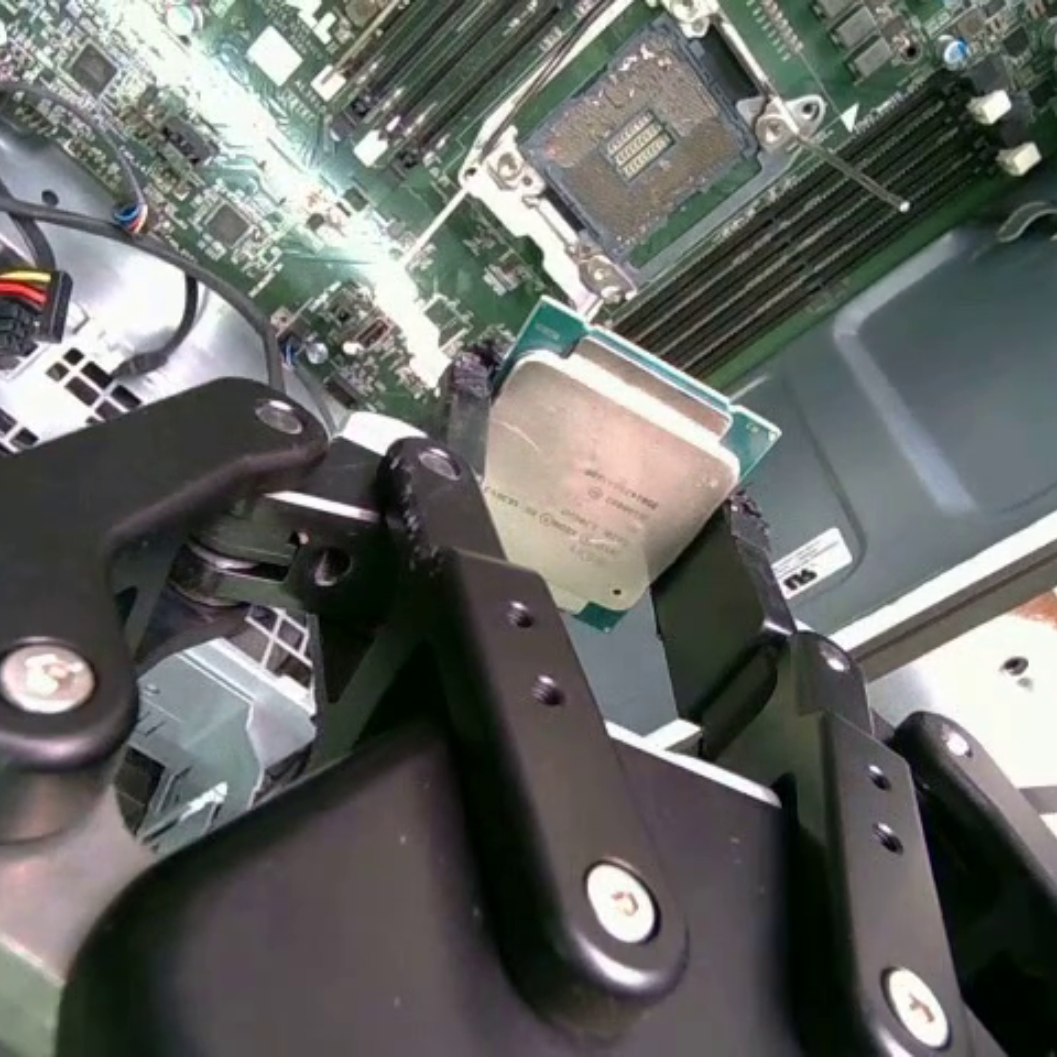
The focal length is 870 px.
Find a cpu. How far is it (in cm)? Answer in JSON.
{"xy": [606, 487], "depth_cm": 14.6}
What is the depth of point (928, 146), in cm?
27.7
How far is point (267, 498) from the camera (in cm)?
10.1
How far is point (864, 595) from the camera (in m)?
0.22
